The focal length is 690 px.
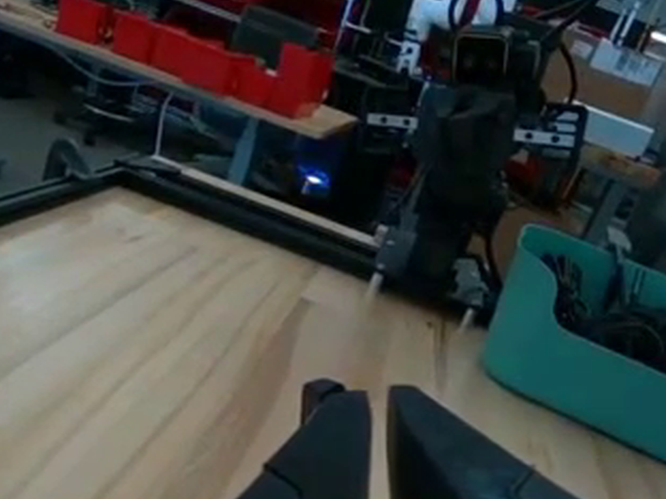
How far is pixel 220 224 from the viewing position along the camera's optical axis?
816 millimetres

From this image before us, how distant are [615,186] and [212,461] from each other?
2325 millimetres

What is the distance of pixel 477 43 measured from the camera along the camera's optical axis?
1.919 ft

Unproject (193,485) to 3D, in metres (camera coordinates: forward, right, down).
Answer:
(0.372, -0.077, 0.130)

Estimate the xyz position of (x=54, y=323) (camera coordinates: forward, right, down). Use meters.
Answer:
(0.482, -0.197, 0.052)

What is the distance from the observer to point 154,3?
3.36 meters

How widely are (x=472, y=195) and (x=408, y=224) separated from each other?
0.300 ft

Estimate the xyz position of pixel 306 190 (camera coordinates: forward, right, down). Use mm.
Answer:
(2993, -116, -246)

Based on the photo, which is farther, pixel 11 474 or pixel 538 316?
pixel 538 316

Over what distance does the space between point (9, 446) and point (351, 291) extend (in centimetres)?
44.4

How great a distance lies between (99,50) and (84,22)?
12.8 centimetres

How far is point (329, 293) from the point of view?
72.0cm

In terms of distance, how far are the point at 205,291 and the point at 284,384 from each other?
15.2 centimetres

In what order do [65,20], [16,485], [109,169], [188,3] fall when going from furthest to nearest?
[188,3]
[65,20]
[109,169]
[16,485]

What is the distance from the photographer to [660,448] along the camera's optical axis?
59.3 cm

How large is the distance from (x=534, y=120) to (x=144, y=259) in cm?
36.7

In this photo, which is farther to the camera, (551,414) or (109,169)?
(109,169)

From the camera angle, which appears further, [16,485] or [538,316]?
[538,316]

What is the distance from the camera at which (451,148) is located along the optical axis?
565 mm

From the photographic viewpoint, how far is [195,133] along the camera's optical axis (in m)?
3.51

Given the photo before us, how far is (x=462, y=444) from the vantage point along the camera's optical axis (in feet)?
0.27

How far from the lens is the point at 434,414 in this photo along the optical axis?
0.09m

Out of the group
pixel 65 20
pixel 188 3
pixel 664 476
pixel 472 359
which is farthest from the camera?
pixel 188 3
